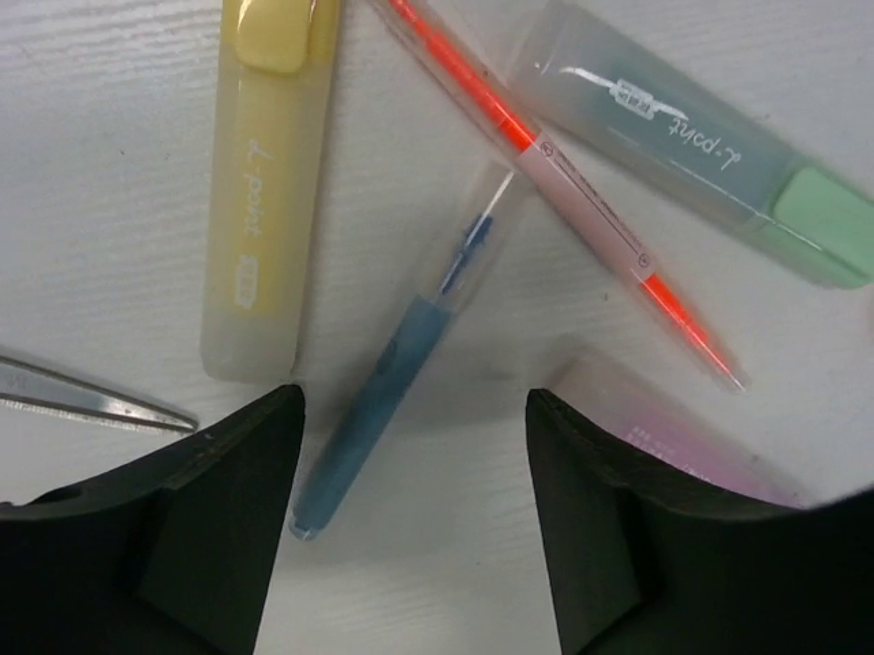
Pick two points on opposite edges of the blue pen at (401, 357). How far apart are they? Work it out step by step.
True size: about 12.3 cm
Edge pixels: (295, 534), (513, 174)
Size in pixels = sqrt((513 - 295)^2 + (534 - 174)^2) = 421 px
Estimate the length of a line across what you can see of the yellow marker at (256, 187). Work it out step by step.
True size: about 2.5 cm
Edge pixels: (212, 184), (315, 192)
Size in pixels = sqrt((315 - 212)^2 + (192 - 184)^2) = 103 px
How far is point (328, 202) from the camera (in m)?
0.132
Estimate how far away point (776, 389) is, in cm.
16.9
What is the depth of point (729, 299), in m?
0.156
